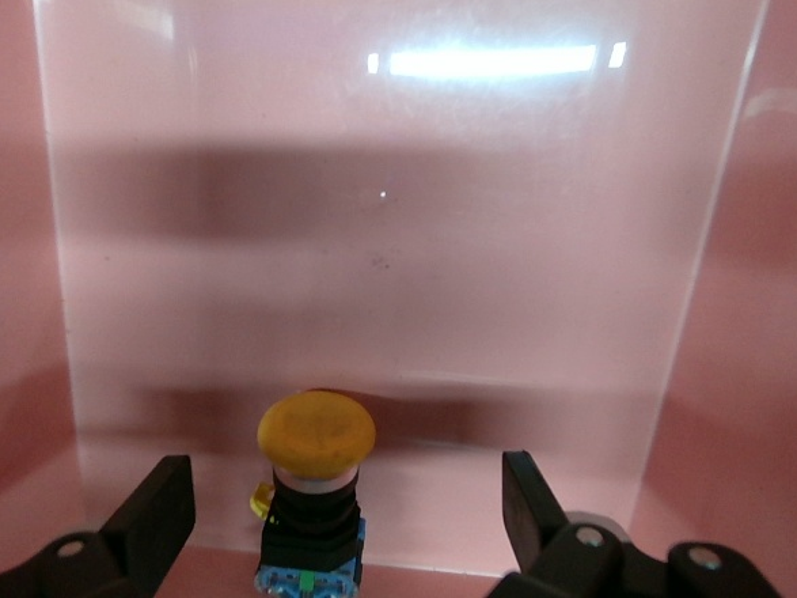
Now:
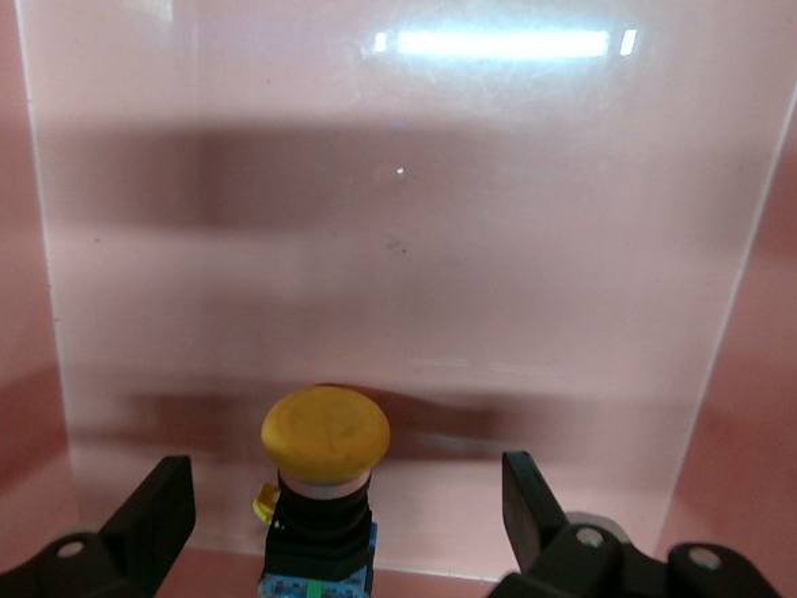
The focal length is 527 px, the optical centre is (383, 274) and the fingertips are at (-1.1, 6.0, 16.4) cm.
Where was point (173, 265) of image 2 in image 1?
[176, 275]
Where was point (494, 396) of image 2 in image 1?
[473, 395]
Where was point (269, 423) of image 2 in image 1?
[264, 425]
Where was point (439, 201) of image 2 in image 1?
[418, 222]
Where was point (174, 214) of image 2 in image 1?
[177, 229]
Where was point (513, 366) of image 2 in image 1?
[488, 368]
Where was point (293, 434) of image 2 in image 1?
[287, 434]
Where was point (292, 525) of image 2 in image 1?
[286, 519]
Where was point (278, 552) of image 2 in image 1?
[273, 545]
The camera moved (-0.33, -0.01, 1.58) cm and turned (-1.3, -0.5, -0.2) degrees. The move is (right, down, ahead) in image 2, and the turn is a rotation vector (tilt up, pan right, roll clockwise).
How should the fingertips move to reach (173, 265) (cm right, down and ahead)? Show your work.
Same point in image 1: (176, 275)
Lens distortion: small
Without the rotation = (176, 275) rotated by (1.3, 0.5, 0.2) degrees = (181, 262)
Parallax in x = 181 − 173 = 8 px, too small to triangulate
Depth by eye ≈ 16.9 cm
Right of the camera = (x − centre x) × depth ÷ focal length = (173 − 383) × 16.9 ÷ 527 = -6.7 cm
Down from the camera = (y − centre y) × depth ÷ focal length = (265 − 274) × 16.9 ÷ 527 = -0.3 cm
From the fingertips = (right, down, depth) − fingertips = (-6.7, -0.3, 16.9) − (-1.1, 6.0, 16.4) = (-5.6, -6.3, 0.5) cm
Between the fingers? no
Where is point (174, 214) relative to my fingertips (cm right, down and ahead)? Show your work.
Same point in image 1: (177, 229)
Lens distortion: small
Without the rotation = (177, 229) rotated by (1.3, 0.5, 0.2) degrees = (182, 216)
Parallax in x = 182 − 174 = 8 px, too small to triangulate
Depth by eye ≈ 16.4 cm
Right of the camera = (x − centre x) × depth ÷ focal length = (174 − 383) × 16.4 ÷ 527 = -6.5 cm
Down from the camera = (y − centre y) × depth ÷ focal length = (214 − 274) × 16.4 ÷ 527 = -1.9 cm
From the fingertips = (right, down, depth) − fingertips = (-6.5, -1.9, 16.4) − (-1.1, 6.0, 16.4) = (-5.4, -7.9, 0.0) cm
Between the fingers? no
